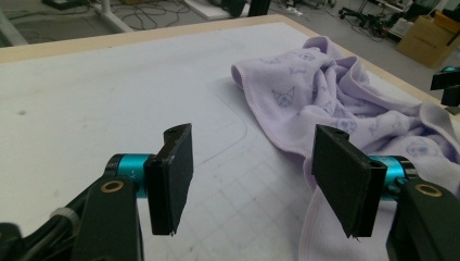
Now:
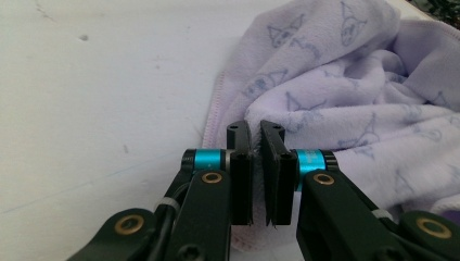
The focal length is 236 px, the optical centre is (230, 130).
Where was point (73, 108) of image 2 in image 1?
[11, 170]
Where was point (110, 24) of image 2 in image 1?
[44, 98]
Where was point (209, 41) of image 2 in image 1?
[130, 98]
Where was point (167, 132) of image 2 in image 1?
[90, 175]
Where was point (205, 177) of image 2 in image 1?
on the gripper
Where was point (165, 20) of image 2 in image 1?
[93, 86]
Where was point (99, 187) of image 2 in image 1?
[32, 226]
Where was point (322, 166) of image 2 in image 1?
on the gripper
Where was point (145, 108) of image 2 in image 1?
[73, 160]
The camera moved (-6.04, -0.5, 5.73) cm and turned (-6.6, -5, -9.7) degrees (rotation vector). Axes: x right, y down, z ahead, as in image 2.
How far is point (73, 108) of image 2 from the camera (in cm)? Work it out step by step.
In image 1: (11, 170)
Lens distortion: small
Without the rotation = (11, 170) rotated by (6.6, 5, 9.7) degrees = (46, 108)
Shift in x = 46 - 73 = -27 px
Pixels from centre = 46 - 230 = -184 px
Depth = (focal length × move right - pixels from centre × move ahead) / shift = (236 × (-6.04) - (-184) × 5.73) / (-27) = (-1425.44 - (-1054.32)) / (-27) = -371.12 / (-27) = 13.7 cm
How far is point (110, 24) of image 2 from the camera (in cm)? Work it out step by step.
In image 1: (44, 98)
Lens distortion: small
Without the rotation = (44, 98) rotated by (6.6, 5, 9.7) degrees = (80, 44)
Shift in x = 80 - 110 = -30 px
Pixels from centre = 80 - 230 = -150 px
Depth = (focal length × move right - pixels from centre × move ahead) / shift = (236 × (-6.04) - (-150) × 5.73) / (-30) = (-1425.44 - (-859.5)) / (-30) = -565.94 / (-30) = 18.9 cm
